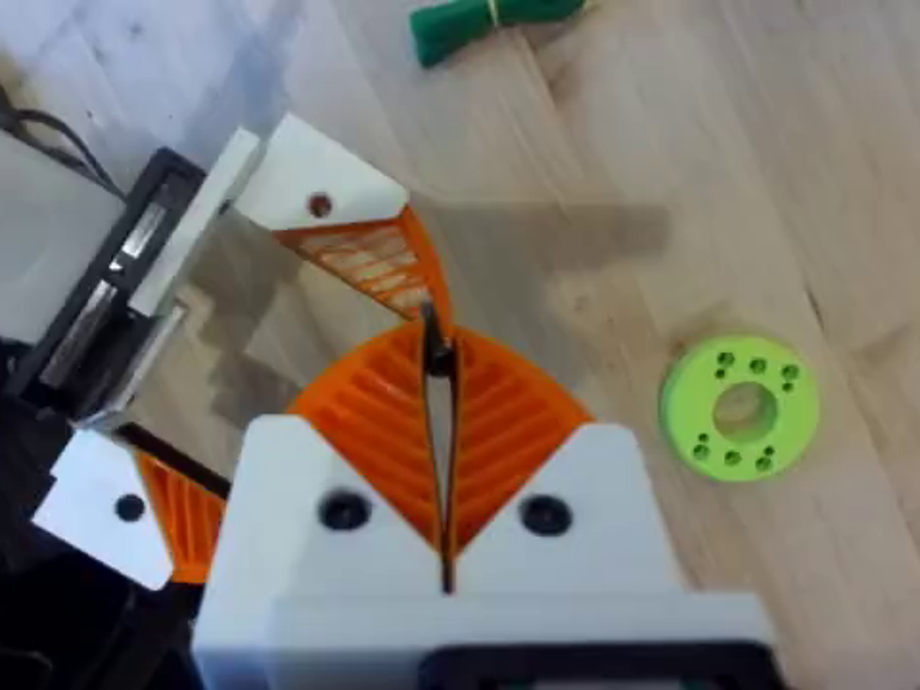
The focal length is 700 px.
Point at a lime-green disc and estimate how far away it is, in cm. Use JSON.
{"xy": [748, 449], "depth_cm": 41.4}
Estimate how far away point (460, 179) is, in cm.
41.5
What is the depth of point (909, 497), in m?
0.44
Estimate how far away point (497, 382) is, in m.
0.16
